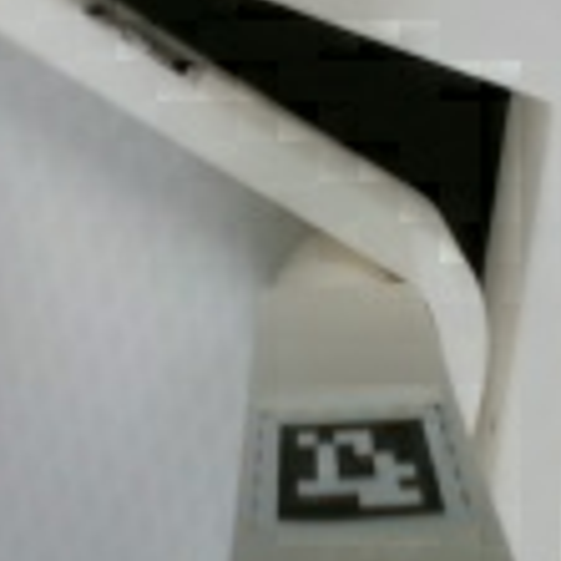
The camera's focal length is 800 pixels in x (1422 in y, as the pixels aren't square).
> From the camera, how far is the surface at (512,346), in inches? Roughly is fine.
6 in or so.
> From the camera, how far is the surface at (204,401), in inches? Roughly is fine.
7 in or so.
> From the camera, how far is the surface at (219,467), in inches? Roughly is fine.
7 in or so.
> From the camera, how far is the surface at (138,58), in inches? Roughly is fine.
6 in or so.
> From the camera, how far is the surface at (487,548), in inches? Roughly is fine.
3 in or so.
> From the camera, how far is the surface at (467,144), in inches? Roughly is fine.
7 in or so.
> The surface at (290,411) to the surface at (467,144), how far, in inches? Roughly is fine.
Approximately 3 in.
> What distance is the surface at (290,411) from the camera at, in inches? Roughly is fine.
Roughly 4 in.
